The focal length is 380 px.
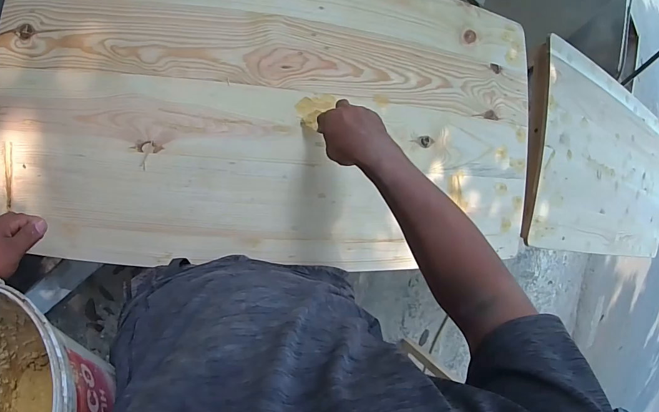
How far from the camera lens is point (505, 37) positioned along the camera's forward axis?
0.827m

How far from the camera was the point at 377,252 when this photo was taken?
0.750 metres

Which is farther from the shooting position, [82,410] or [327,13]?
[327,13]

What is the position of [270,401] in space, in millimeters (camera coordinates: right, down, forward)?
(-33, 127, 223)

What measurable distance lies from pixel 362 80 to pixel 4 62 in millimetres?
674

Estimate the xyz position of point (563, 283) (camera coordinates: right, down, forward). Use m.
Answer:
(1.749, 0.621, 2.425)

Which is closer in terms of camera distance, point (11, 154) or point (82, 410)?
point (82, 410)

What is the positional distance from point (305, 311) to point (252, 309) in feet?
0.152

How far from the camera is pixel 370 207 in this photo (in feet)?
2.415

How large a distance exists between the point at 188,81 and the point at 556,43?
1011 mm

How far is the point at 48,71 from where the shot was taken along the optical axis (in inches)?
19.23

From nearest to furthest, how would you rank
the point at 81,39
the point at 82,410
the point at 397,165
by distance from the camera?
the point at 82,410 < the point at 397,165 < the point at 81,39

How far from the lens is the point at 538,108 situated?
3.150 feet

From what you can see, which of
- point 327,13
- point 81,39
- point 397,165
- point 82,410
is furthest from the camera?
point 327,13

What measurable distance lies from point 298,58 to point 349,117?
0.219 m

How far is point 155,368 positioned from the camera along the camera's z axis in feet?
0.880

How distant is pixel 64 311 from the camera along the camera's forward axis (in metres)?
1.235

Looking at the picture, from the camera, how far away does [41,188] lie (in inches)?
20.15

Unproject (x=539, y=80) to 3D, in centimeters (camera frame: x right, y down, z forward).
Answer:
(61.9, -33.1, 94.4)

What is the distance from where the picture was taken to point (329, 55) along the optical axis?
0.669 metres

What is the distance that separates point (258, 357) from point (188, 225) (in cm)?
39.8

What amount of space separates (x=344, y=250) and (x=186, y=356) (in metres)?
0.476
